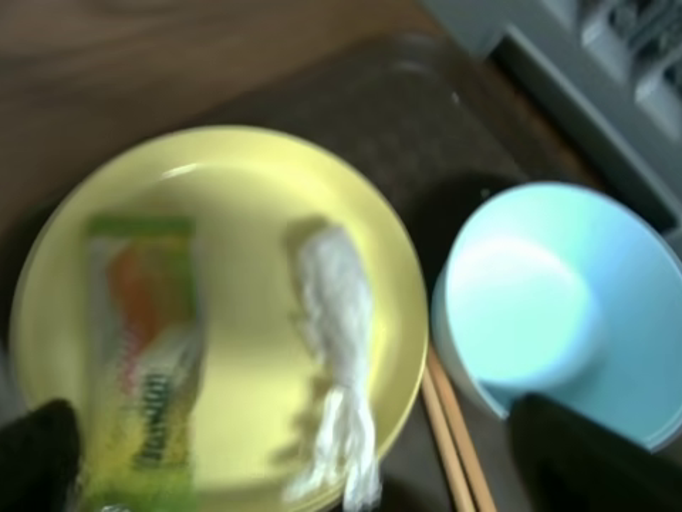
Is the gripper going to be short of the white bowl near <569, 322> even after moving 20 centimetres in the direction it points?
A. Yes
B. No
B.

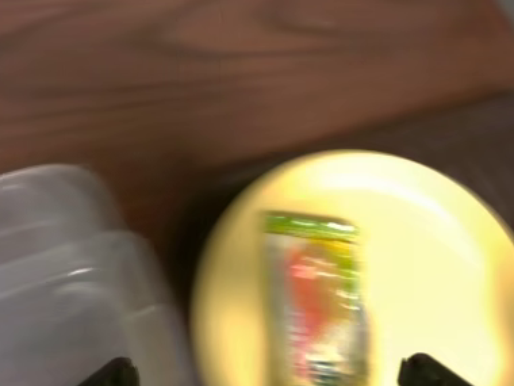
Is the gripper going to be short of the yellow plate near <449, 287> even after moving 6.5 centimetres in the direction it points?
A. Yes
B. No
A.

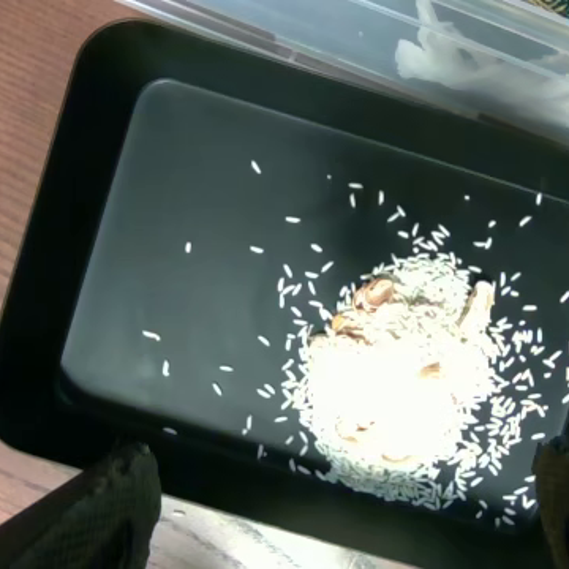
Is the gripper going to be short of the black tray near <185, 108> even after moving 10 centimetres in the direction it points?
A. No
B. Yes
B.

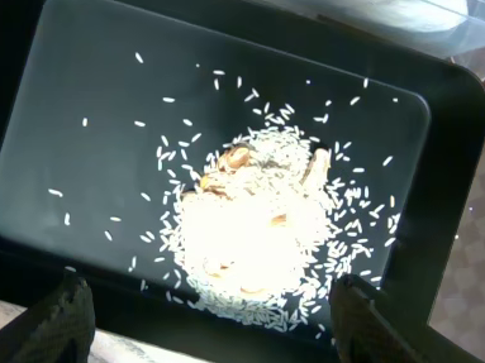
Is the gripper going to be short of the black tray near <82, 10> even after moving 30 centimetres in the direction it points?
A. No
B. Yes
A.

